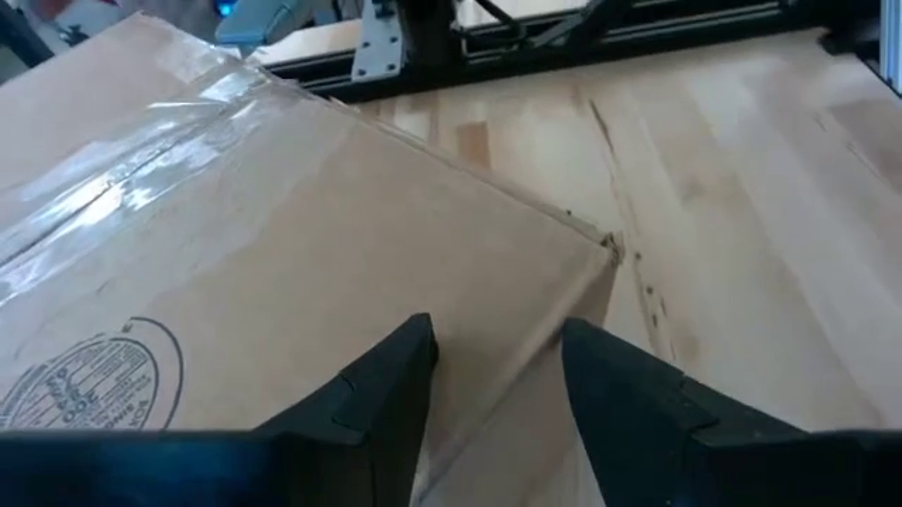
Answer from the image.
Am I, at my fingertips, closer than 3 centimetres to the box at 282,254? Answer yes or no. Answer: no
